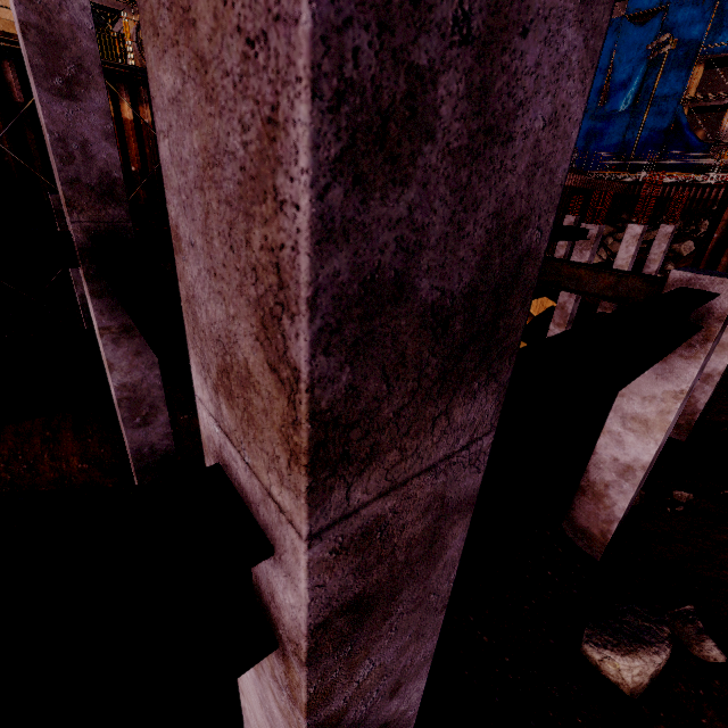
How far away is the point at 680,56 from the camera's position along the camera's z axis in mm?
36406

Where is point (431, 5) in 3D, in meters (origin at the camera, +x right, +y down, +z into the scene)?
(0.08, -0.40, 0.41)

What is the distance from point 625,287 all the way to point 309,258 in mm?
5454

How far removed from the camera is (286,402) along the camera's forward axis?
1.83ft

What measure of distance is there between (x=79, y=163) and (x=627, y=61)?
5648 centimetres

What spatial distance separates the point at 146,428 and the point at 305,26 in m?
6.15

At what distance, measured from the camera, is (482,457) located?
3.30 feet

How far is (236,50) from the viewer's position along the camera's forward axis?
0.44m

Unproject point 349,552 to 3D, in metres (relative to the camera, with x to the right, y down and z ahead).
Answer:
(-0.03, 0.39, 0.74)

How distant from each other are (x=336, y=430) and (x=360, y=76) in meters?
0.45

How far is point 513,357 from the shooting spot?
2.92ft

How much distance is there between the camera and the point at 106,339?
4.68 meters

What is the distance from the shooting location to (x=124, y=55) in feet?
77.6

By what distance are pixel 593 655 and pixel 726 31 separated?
55.6 meters

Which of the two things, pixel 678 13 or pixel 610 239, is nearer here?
pixel 610 239

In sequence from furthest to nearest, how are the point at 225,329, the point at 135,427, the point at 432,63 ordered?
the point at 135,427 > the point at 225,329 > the point at 432,63

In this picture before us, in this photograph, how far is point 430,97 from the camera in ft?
1.48

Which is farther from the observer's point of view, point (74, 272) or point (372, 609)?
point (74, 272)

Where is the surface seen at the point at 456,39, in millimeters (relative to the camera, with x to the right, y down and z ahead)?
(113, -397, 445)

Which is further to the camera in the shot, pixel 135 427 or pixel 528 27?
pixel 135 427

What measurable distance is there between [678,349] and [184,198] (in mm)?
5184

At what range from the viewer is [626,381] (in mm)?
2502

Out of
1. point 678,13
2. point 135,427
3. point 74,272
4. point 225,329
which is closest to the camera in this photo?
point 225,329
